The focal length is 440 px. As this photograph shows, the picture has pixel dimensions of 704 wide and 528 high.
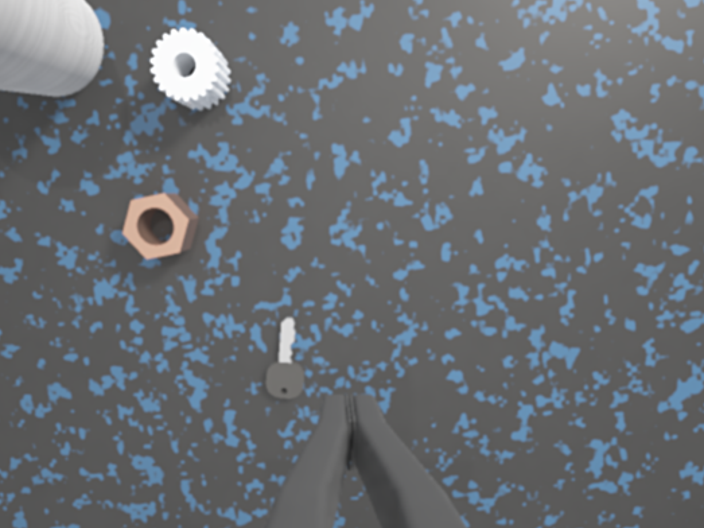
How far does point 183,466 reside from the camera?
0.27 meters

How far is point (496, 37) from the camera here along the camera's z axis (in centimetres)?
23.1

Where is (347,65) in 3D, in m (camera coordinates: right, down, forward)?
(-0.003, -0.106, 0.231)

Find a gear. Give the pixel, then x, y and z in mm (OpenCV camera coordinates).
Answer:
(182,62), at (-87, -103, 216)

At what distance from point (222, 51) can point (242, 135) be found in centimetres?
4.5

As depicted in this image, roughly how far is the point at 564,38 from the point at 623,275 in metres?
0.13

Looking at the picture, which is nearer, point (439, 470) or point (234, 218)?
point (234, 218)

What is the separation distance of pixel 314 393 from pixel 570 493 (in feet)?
0.55

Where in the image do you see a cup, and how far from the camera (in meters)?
(12, 26), 0.155 meters

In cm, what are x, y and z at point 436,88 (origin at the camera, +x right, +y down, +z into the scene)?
(4.5, -9.4, 23.4)

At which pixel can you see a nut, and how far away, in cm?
[144, 231], 23.3 cm

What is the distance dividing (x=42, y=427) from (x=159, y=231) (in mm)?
148

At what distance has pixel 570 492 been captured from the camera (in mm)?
274

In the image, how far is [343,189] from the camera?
242mm

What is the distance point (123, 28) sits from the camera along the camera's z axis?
0.23m

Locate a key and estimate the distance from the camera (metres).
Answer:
(286,367), 0.253 metres

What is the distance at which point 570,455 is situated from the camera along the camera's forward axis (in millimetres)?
270

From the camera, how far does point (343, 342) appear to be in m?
0.26

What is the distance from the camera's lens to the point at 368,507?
0.895ft
